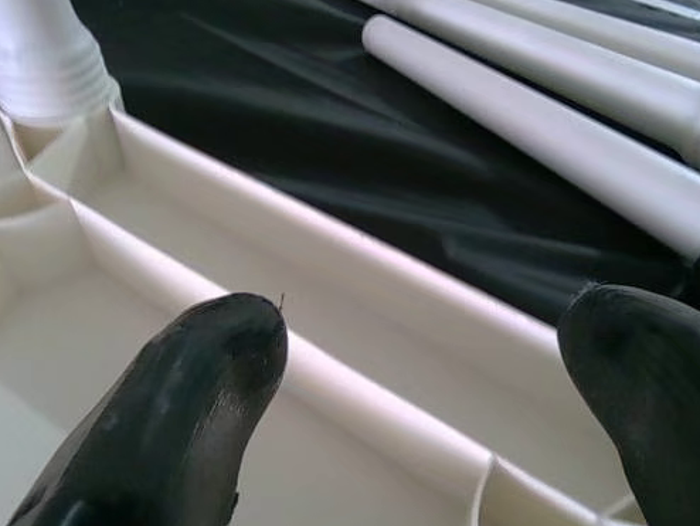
Has the surface at (30, 305) got more than 0.1 metres of space between it and the camera? (yes/no) yes
Say how far the surface at (238, 367) is from the surface at (189, 488). I need it in metres. Leave out the unit. 0.019
Estimate the distance from the camera to the surface at (680, 323). I need it in metres. Leave out the unit. 0.072
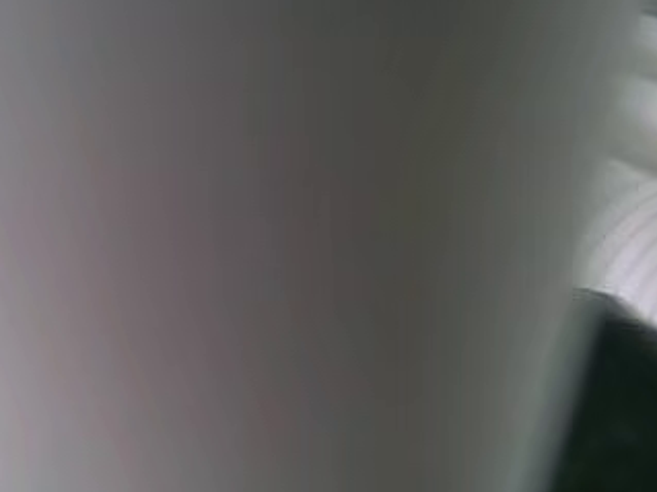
Has the surface at (50, 50) got more than 0.03 metres of space between it and the camera? (yes/no) yes
Say how far the surface at (46, 23) is from the surface at (167, 159). I need it in metres. Leave out the unit. 0.010
Estimate the distance from the camera to the surface at (46, 23). I need it in metres. Leave out the unit. 0.046
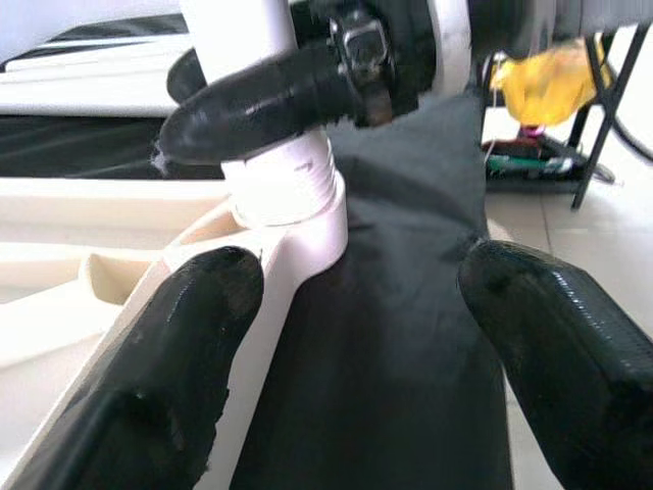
Has the surface at (418, 467) got more than 0.059 metres of space between it and the camera? (yes/no) yes
Say how far the surface at (231, 155) is from the surface at (187, 448). I need it in metres. Leave out the unit. 0.105
Estimate the distance from the camera to the surface at (231, 155). I need it in metres. Leave out the unit. 0.148
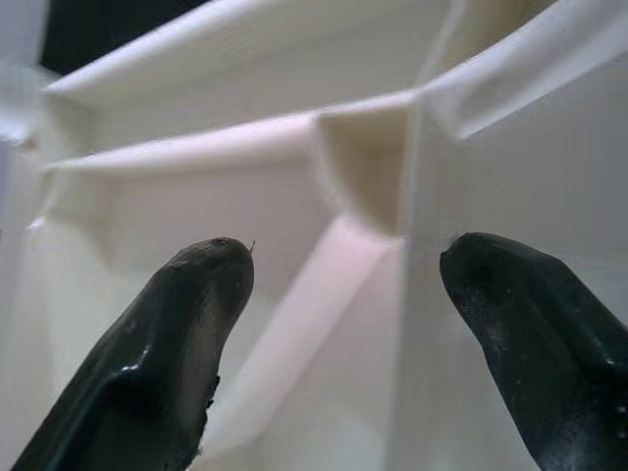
Has the surface at (453, 295) got more than 0.2 metres of space between it and the camera? (yes/no) no
Say how far the surface at (205, 265) is from the surface at (453, 295). I need it in metres. Leave out the unit. 0.058
Estimate the distance from the camera to the surface at (576, 83). I need it in metres. Leave out the unit. 0.102
